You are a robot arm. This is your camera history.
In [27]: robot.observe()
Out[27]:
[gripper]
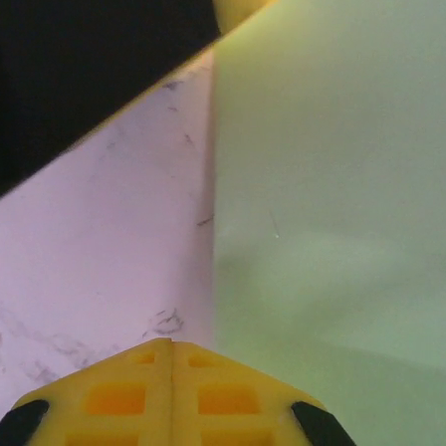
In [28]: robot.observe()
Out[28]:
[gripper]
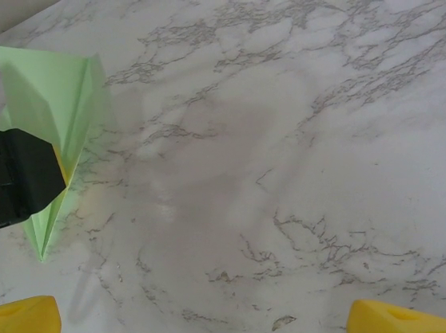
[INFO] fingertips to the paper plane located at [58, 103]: 0.282 m.
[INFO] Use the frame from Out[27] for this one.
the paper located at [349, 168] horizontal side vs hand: Right.
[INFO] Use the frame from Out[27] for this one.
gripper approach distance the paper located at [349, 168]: 0.009 m.
